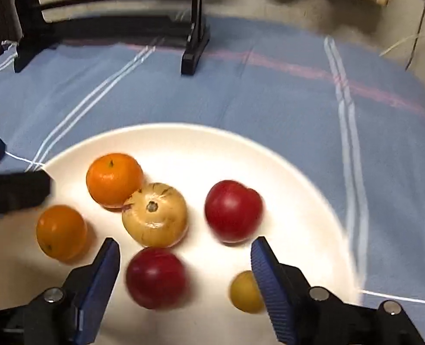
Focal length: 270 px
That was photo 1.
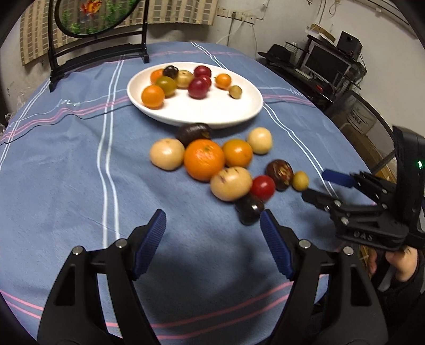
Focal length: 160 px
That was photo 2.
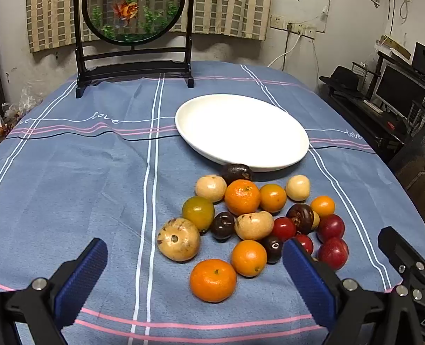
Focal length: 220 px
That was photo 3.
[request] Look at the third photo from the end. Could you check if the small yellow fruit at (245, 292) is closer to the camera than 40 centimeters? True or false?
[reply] true
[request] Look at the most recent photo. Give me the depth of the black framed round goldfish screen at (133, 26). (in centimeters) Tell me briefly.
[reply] Around 49.1 centimeters.
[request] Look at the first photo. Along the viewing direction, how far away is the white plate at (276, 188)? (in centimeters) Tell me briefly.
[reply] The camera is 20.0 centimeters from the white plate at (276, 188).
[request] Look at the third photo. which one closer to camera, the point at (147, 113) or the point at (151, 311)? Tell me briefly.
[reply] The point at (151, 311) is the nearer one.
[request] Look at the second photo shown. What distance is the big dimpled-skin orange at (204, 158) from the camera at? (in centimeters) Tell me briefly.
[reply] 16.7 centimeters or so.
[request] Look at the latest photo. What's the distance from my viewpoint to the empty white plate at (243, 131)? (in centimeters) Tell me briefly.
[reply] 42.2 centimeters, roughly.
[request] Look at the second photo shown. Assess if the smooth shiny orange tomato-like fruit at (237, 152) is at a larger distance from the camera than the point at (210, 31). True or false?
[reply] false
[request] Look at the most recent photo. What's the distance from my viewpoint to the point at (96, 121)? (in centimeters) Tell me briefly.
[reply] Roughly 39.6 centimeters from the viewpoint.
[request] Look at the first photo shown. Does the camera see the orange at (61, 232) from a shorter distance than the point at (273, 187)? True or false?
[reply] true
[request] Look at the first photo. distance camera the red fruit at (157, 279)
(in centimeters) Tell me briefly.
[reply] Around 13.3 centimeters.
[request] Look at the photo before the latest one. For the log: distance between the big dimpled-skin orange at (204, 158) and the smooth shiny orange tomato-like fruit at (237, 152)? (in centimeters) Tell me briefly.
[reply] I'd say 4.4 centimeters.
